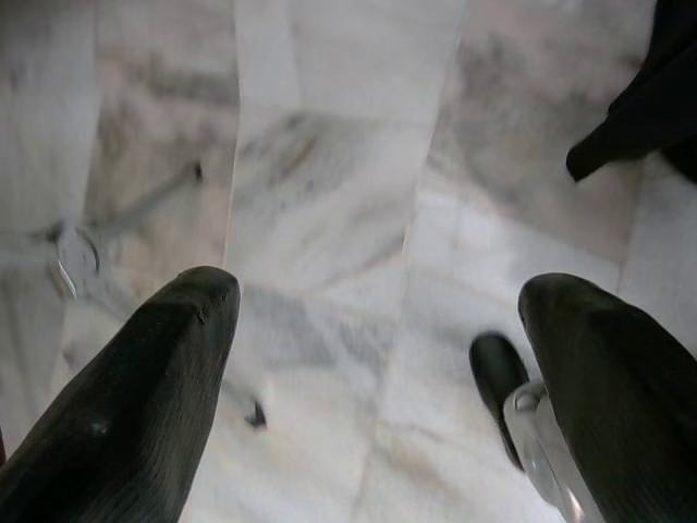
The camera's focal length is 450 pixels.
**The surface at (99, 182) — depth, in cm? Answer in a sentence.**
The surface at (99, 182) lies at roughly 82.9 centimeters from the camera.

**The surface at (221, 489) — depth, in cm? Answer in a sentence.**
The surface at (221, 489) lies at roughly 68.1 centimeters from the camera.

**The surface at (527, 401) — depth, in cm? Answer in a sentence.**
The surface at (527, 401) lies at roughly 31.6 centimeters from the camera.

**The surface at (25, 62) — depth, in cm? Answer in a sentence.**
The surface at (25, 62) lies at roughly 90.0 centimeters from the camera.

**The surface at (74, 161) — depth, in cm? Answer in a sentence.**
The surface at (74, 161) lies at roughly 84.6 centimeters from the camera.

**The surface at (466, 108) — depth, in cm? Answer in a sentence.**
The surface at (466, 108) lies at roughly 67.2 centimeters from the camera.

